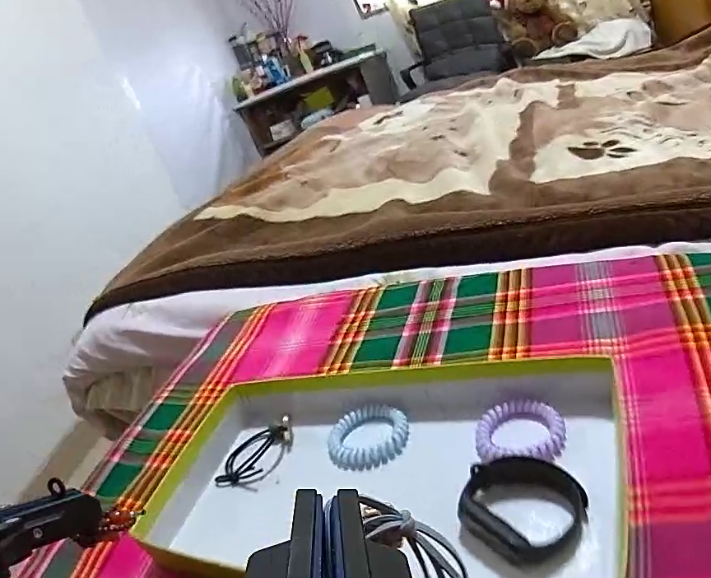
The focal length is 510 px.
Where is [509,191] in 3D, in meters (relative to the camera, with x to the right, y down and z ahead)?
(0.227, -0.149, 0.719)

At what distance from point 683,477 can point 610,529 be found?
5.1cm

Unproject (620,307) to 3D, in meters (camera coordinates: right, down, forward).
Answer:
(0.199, 0.007, 0.345)

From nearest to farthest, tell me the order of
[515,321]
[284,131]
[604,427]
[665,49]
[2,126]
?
[604,427], [515,321], [2,126], [665,49], [284,131]

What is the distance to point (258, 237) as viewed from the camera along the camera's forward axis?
0.880 m

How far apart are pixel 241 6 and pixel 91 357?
2534 mm

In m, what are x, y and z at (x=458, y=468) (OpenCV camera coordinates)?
(0.061, 0.101, 0.273)

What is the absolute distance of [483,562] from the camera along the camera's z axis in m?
0.215

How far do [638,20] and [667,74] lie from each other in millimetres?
984

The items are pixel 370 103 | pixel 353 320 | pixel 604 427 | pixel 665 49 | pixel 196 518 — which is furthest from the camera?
pixel 370 103

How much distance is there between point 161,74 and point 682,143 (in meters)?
2.077

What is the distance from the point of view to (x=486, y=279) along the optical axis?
1.451ft

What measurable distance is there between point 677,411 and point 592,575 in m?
0.116

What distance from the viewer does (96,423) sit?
900mm

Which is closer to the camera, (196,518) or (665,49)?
(196,518)

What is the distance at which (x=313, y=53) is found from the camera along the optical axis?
2.551 m

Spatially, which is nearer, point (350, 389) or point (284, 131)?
point (350, 389)

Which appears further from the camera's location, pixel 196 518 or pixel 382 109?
pixel 382 109

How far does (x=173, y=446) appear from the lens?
0.392 meters

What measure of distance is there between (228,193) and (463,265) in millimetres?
739

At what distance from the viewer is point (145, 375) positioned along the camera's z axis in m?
0.780

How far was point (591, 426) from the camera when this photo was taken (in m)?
0.264

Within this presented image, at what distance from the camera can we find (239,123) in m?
2.533
